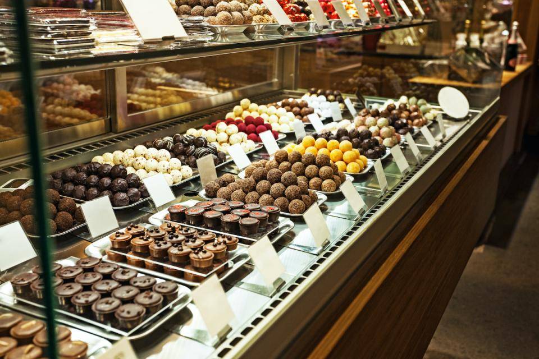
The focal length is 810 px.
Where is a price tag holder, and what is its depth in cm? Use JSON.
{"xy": [213, 306], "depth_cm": 91.2}
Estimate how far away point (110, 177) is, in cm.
127.7
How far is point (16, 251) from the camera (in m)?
1.000
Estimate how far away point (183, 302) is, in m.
0.975
